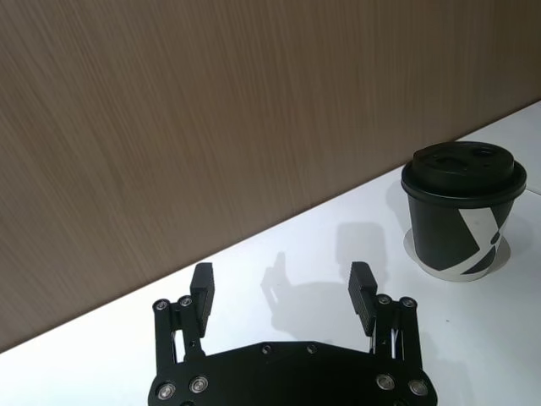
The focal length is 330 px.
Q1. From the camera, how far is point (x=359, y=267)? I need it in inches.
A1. roughly 6.6 inches

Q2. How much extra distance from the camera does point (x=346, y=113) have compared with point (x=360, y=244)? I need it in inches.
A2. roughly 2.4 inches

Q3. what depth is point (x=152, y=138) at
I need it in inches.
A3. roughly 13.0 inches

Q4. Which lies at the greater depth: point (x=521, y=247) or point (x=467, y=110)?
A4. point (x=467, y=110)

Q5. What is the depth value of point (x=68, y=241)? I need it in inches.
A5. roughly 13.1 inches

